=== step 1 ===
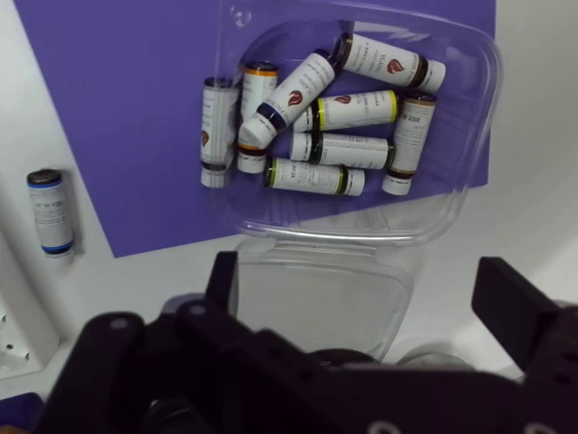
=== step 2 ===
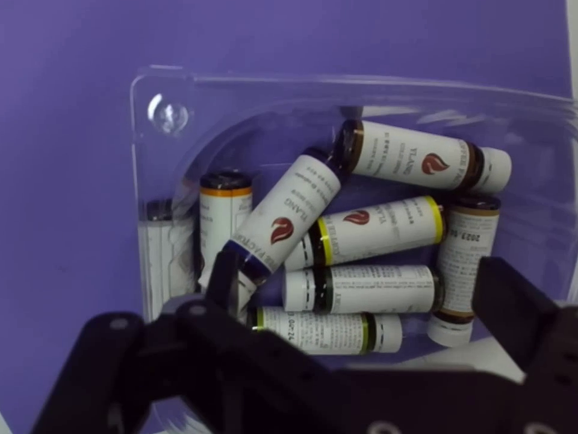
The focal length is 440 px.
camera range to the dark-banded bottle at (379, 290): 21.2 cm
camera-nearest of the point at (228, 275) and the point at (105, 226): the point at (228, 275)
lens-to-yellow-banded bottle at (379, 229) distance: 20.2 cm
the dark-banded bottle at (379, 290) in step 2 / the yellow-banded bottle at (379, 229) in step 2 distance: 3.1 cm
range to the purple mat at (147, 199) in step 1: 35.4 cm
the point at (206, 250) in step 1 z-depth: 38.1 cm
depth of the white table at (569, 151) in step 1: 37.7 cm
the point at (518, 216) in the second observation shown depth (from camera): 22.3 cm
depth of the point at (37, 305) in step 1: 38.3 cm
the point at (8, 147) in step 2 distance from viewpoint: 19.4 cm
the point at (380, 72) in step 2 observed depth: 20.5 cm
